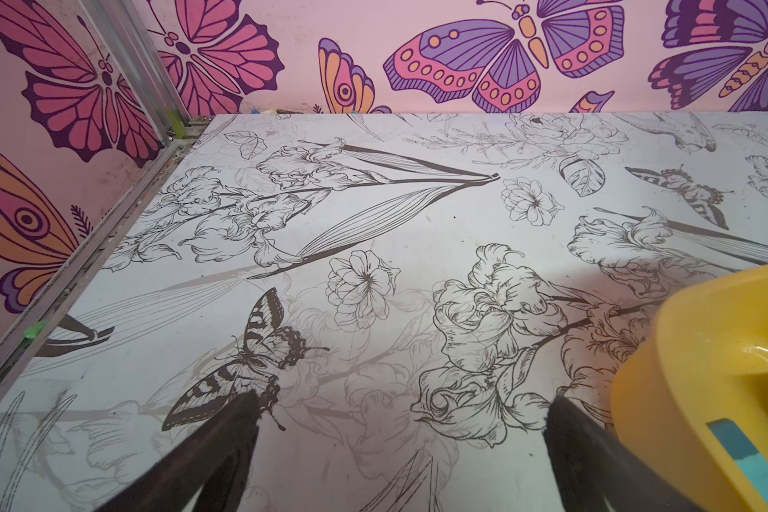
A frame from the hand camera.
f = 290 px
Input: Still short of the yellow tray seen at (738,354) after the jaws advance 40 mm straight ahead? Write 1 for yes and 0 for no.
Output: 1
Input: Left or right of the gripper: the yellow tray?
Output: right
